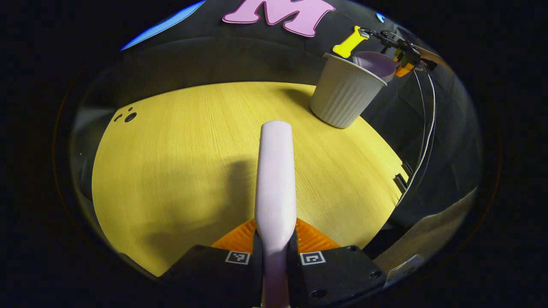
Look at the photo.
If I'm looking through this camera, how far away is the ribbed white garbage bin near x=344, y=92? 34.3 cm
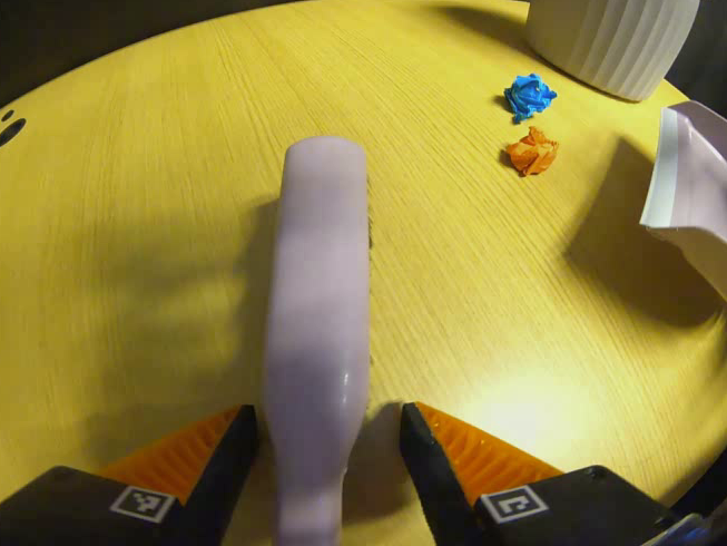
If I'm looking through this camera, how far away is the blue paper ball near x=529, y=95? 20.6 cm
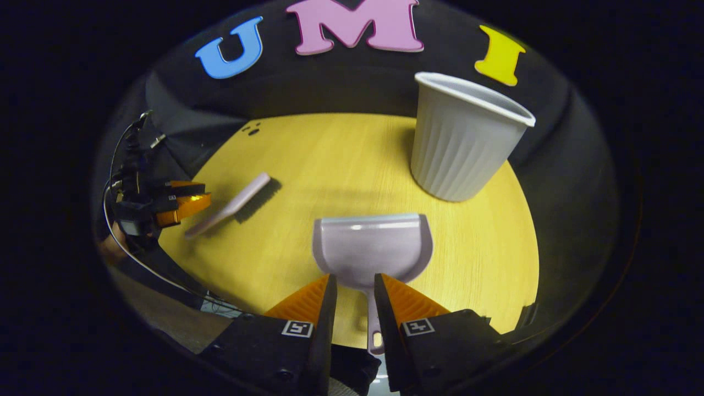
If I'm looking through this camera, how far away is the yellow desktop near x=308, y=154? 40.7 cm
